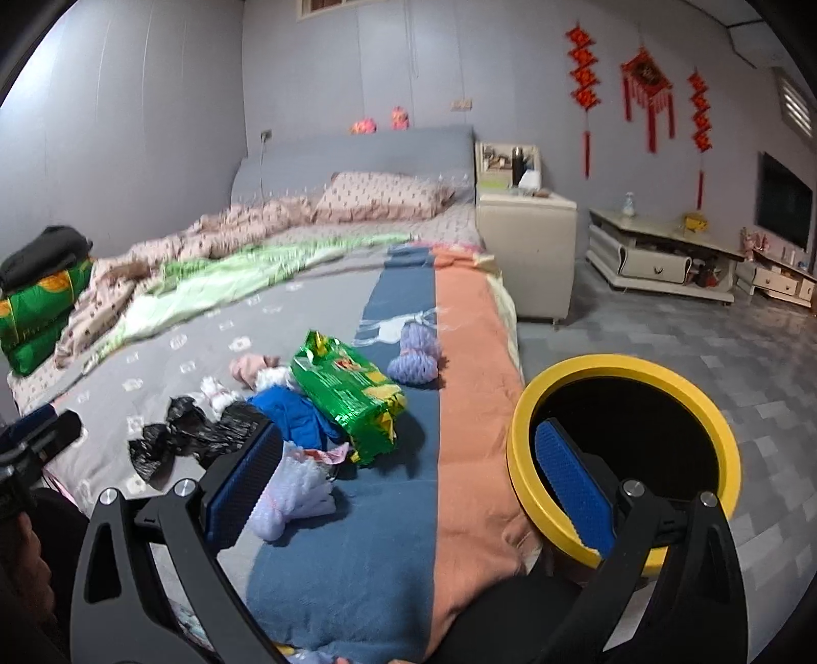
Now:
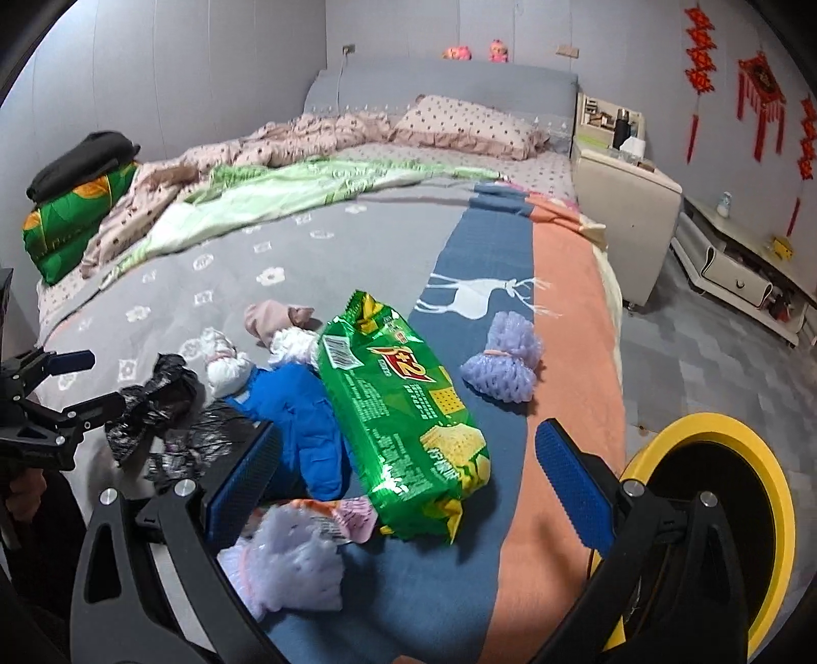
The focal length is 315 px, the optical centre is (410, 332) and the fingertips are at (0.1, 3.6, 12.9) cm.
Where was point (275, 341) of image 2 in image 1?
[259, 378]
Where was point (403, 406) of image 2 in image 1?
[350, 380]
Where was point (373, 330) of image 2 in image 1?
[324, 353]
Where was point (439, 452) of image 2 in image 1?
[374, 396]
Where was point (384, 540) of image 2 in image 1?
[356, 468]
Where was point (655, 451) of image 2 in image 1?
[536, 386]
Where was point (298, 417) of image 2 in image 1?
[287, 409]
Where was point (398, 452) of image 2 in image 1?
[350, 397]
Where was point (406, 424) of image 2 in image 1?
[352, 386]
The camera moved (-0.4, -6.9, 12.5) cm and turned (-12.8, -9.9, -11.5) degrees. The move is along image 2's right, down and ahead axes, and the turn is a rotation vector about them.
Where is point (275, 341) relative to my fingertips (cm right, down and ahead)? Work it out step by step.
Match in image 1: (259, 378)
Lens distortion: small
With the camera's turn undone = (259, 378) rotated by (12.8, 9.9, 11.5) degrees = (322, 283)
Parallax in y = 283 − 341 = -58 px
Pixels from centre = 283 − 332 = -49 px
Depth = (focal length × move down − pixels from centre × move ahead) ÷ parallax = (315 × (-6.9) − (-49) × 12.5) ÷ (-58) = (-2173.5 − (-612.5)) ÷ (-58) = -1561 ÷ (-58) = 26.9 cm
Right of the camera ≈ -12.3 cm
Down from the camera ≈ 0.9 cm
From the fingertips = (right, down, depth) − fingertips = (-12.3, 0.9, 26.9) − (0.1, 3.6, 12.9) = (-12.4, -2.7, 14.0) cm
Between the fingers? no
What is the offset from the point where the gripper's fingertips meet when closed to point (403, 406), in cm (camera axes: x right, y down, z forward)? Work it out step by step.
Match in image 1: (350, 380)
Lens distortion: small
With the camera's turn undone = (350, 380) rotated by (12.8, 9.9, 11.5) degrees = (404, 302)
Parallax in y = 302 − 406 = -104 px
Pixels from centre = 302 − 332 = -30 px
Depth = (focal length × move down − pixels from centre × move ahead) ÷ parallax = (315 × (-6.9) − (-30) × 12.5) ÷ (-104) = (-2173.5 − (-375)) ÷ (-104) = -1798.5 ÷ (-104) = 17.3 cm
Right of the camera = (x − centre x) × depth ÷ focal length = (403 − 410) × 17.3 ÷ 315 = -0.4 cm
Down from the camera = (y − centre y) × depth ÷ focal length = (406 − 332) × 17.3 ÷ 315 = 4.1 cm
From the fingertips = (right, down, depth) − fingertips = (-0.4, 4.1, 17.3) − (0.1, 3.6, 12.9) = (-0.5, 0.5, 4.4) cm
Between the fingers? no
